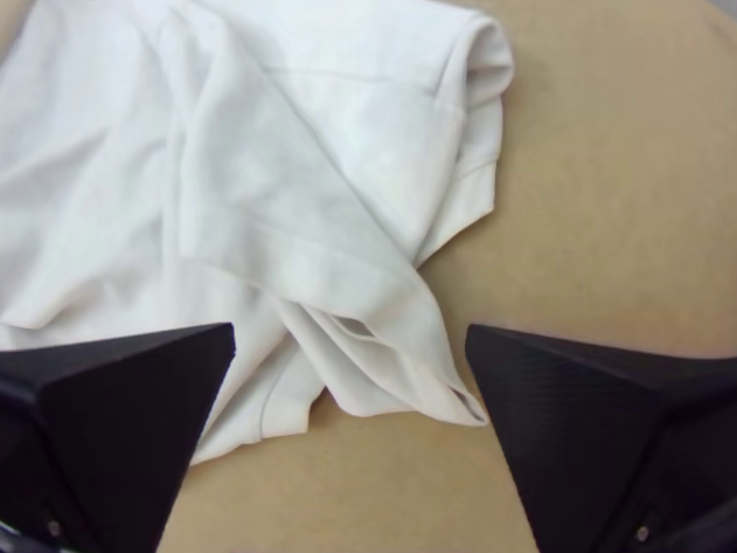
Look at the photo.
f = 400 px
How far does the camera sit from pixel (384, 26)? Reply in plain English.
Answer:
Roughly 0.167m from the viewpoint.
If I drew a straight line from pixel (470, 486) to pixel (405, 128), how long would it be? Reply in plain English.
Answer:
~0.177m
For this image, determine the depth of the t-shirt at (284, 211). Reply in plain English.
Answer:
I'd estimate 0.155m.
